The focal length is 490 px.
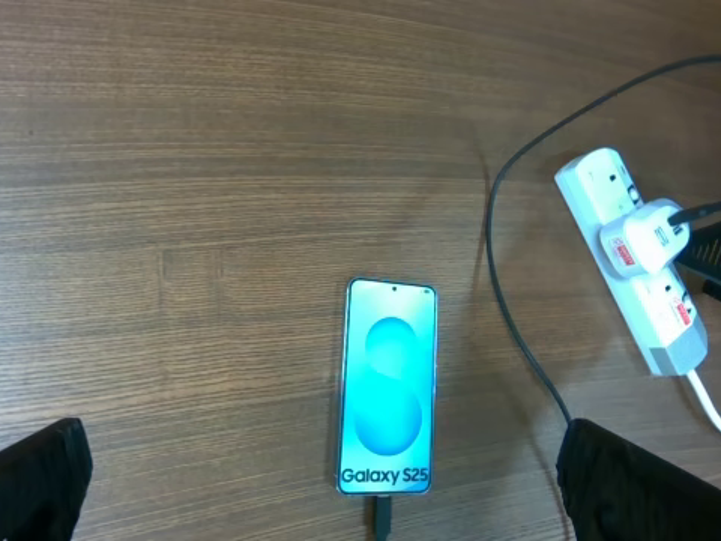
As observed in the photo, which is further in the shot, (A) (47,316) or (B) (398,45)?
(B) (398,45)

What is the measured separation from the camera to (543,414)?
0.401 metres

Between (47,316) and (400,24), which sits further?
(400,24)

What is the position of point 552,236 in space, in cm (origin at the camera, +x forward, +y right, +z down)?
(43.2, 16.5, -2.9)

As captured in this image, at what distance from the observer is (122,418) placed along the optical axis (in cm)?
28.3

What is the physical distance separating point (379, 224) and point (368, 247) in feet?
0.065

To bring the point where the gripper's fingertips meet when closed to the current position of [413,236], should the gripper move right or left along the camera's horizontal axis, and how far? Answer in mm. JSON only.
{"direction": "right", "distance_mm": 47}

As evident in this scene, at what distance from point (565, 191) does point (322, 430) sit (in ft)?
0.962

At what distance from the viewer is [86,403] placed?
0.276 m

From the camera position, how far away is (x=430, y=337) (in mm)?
360

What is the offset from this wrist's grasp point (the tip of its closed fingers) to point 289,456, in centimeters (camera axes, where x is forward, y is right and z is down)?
(22.3, -4.1, 8.8)

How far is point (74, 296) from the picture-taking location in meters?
0.282

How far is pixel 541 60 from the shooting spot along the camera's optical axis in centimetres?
45.9

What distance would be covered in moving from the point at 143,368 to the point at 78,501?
0.718 feet

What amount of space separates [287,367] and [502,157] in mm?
255

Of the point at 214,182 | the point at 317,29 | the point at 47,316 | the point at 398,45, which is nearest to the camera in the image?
the point at 47,316

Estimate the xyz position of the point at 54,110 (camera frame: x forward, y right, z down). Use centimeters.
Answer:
(29.2, -19.2, -10.0)

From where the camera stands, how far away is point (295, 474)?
1.042 feet

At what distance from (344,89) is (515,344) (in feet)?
0.798

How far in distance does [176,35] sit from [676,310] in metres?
0.463

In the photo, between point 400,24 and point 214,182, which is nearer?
point 214,182

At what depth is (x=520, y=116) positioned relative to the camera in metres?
0.438

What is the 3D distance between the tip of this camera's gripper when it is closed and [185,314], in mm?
235

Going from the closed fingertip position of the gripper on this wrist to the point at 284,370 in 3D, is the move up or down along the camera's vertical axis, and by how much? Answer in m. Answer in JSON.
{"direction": "down", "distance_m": 0.033}

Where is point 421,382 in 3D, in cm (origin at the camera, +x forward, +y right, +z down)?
(35.2, 4.3, 8.0)

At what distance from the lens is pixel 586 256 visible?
1.456 ft

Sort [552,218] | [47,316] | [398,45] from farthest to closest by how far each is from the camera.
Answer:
[552,218]
[398,45]
[47,316]
